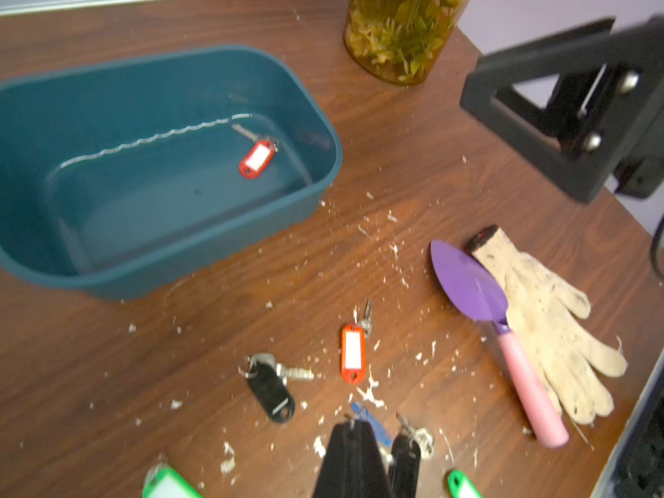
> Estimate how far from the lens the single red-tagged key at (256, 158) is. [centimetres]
approx. 30.5 centimetres
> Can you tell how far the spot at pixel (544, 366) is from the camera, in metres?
approx. 0.286 metres
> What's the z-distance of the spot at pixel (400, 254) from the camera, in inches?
approx. 12.2 inches
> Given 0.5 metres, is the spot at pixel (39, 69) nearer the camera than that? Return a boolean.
true
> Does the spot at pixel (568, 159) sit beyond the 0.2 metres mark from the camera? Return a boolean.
false
